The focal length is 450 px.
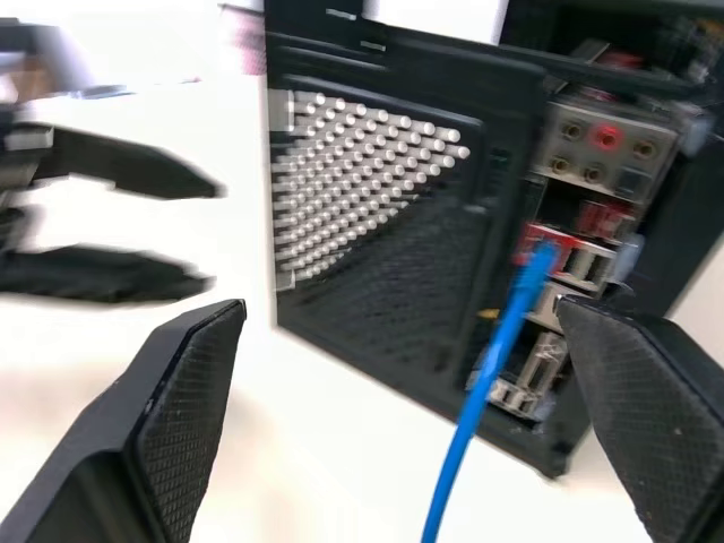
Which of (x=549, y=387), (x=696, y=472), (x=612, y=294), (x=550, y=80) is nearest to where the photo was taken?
(x=696, y=472)

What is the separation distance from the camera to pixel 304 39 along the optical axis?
0.557ft

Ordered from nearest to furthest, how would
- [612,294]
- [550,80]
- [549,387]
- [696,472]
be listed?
[696,472] → [550,80] → [612,294] → [549,387]

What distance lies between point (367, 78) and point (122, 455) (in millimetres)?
148

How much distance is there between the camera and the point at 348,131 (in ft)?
0.592

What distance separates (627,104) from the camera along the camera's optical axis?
0.441ft

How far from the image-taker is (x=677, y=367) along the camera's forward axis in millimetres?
66

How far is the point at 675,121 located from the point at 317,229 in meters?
0.145

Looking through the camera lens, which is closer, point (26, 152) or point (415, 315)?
point (26, 152)

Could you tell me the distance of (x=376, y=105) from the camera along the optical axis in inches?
6.63

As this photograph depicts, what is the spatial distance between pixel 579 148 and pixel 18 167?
0.654 feet

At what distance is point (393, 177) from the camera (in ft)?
0.595

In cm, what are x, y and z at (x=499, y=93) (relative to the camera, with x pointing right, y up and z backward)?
(4.7, 5.8, -14.6)

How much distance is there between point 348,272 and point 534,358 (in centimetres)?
9.3

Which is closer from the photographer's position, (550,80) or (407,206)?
(550,80)

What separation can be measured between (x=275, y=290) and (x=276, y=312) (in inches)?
0.64

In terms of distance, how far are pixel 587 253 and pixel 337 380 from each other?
156 mm

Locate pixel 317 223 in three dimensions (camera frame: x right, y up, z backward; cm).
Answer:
(-1.9, 2.3, -21.6)

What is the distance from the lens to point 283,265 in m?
0.242

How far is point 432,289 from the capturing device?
201 millimetres

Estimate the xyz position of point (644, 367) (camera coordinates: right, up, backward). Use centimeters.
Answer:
(4.6, -1.5, -7.1)

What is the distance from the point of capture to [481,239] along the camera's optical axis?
0.176 m

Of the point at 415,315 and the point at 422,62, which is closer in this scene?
the point at 422,62
